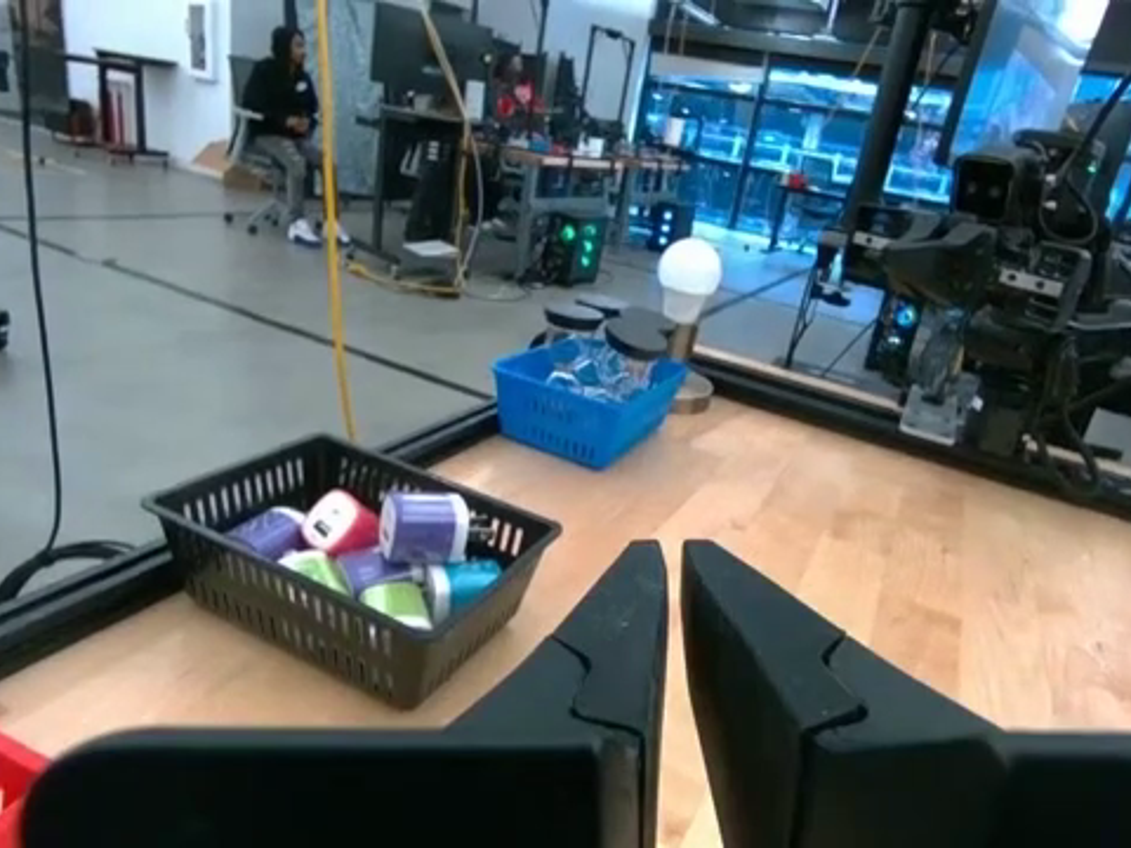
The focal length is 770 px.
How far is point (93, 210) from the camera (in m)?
4.523
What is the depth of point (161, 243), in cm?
404.2
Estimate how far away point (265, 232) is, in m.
4.683
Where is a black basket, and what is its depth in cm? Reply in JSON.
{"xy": [394, 658], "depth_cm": 29.7}
